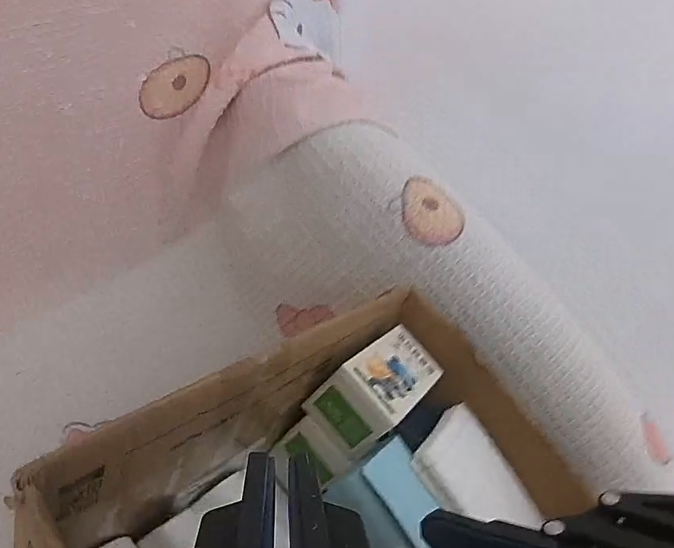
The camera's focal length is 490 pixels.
Give the depth of the spot at pixel (x=236, y=326) relative to the camera.
=> 17.5 inches
What depth does the camera see the spot at pixel (x=0, y=399) at?
=> 11.2 inches
Tell me the distance between the spot at pixel (x=329, y=200) and the spot at pixel (x=509, y=34).
=> 10.2 inches
Roughly how far is the spot at pixel (x=591, y=2) from the spot at pixel (x=43, y=45) in the actual scene?
=> 19.3 inches
Need the closer of the spot at pixel (x=477, y=320) and the spot at pixel (x=509, y=34) to the camera.
=> The spot at pixel (x=477, y=320)
Work out how far the spot at pixel (x=591, y=2) is from the camera's viewpoint.
=> 15.4 inches
What's the as-the-crow-flies distance from the spot at pixel (x=477, y=320) to the spot at pixel (x=236, y=326)?
=> 8.7 inches
Distance of the spot at pixel (x=329, y=200) from the lens?
=> 14.8 inches
